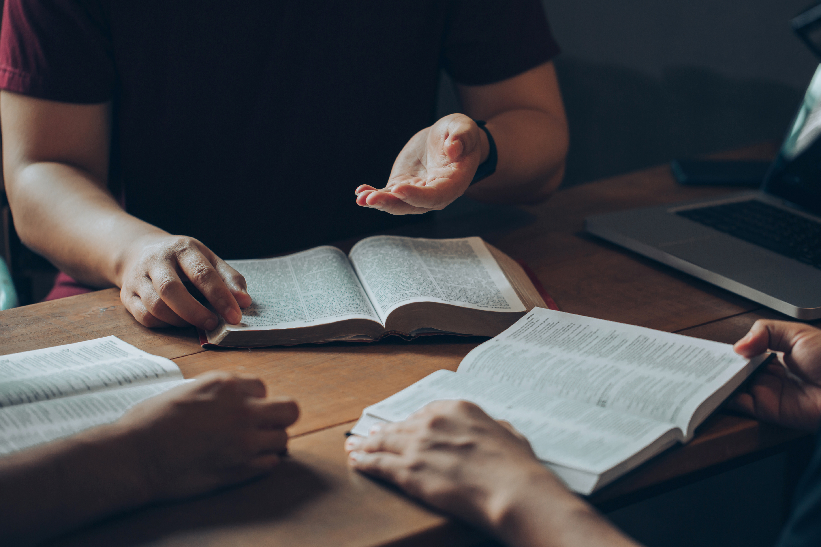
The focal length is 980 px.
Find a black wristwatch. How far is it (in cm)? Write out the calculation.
Position in the image: (491, 159)
Endpoints: (484, 122), (484, 178)
Apparent size = 178 - 122 = 56 px
Physical size ~ 5.5 cm
Depth = focal length * physical size / apparent size = 980 * 5.5 / 56 = 96.2 cm
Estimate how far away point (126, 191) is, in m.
1.06
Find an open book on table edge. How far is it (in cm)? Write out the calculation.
Position in the image: (552, 400)
Endpoints: (368, 407), (722, 403)
Apparent size = sqrt((722 - 368)**2 + (407 - 403)**2) = 354 px
Physical size ~ 23.8 cm
Depth = focal length * physical size / apparent size = 980 * 23.8 / 354 = 65.9 cm
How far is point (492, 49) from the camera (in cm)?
110.8
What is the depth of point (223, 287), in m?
0.77
